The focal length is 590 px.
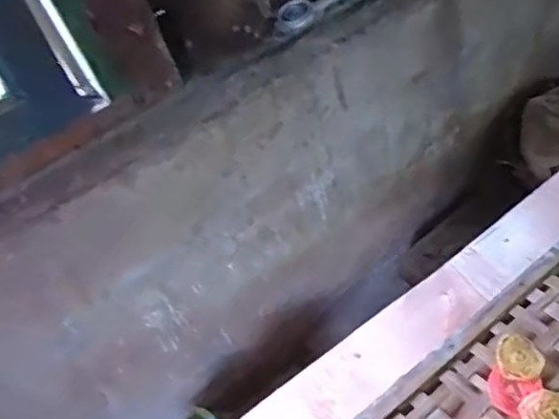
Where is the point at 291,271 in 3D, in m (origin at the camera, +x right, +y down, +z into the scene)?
(0.039, 0.145, 1.389)

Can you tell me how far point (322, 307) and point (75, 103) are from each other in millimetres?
792

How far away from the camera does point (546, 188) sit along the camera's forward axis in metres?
0.83

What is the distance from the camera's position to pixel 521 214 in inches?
32.33

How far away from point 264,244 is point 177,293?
203 millimetres

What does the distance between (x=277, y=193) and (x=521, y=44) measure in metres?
0.73

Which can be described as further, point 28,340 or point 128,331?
point 128,331

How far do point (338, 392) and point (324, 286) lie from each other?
0.75 metres

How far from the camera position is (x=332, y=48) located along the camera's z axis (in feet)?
3.84

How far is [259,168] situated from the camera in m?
1.19

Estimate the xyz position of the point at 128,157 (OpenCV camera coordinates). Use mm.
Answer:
(-230, -83, 1025)

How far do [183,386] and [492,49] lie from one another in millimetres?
1060

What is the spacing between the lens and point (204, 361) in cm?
136.6

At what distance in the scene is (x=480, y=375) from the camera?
2.217ft

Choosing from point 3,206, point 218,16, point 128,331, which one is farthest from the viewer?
point 128,331

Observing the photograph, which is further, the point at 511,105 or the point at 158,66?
the point at 511,105

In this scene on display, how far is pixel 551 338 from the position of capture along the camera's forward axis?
679 millimetres

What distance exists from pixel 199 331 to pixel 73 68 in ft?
2.01

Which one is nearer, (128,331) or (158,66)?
(158,66)

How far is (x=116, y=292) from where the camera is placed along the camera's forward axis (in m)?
1.13

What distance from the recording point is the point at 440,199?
5.334ft

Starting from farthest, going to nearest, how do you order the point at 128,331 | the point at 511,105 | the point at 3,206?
the point at 511,105, the point at 128,331, the point at 3,206

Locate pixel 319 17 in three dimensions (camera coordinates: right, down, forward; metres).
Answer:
(0.082, -0.358, 1.103)
